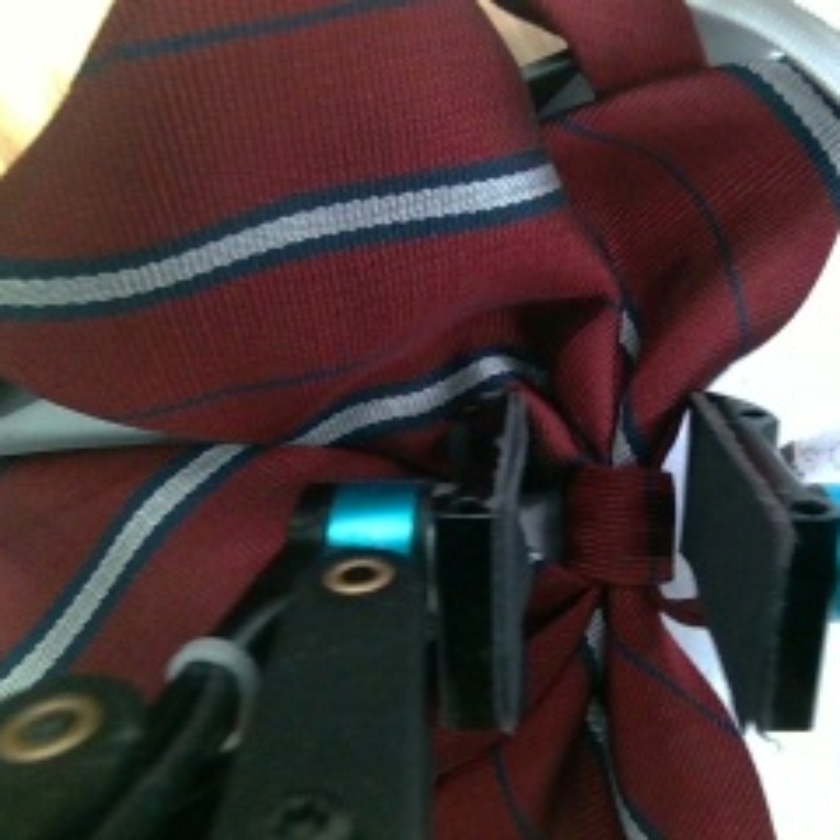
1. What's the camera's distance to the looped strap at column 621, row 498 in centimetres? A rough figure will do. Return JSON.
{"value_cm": 8}
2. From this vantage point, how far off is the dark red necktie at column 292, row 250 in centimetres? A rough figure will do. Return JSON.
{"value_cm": 7}
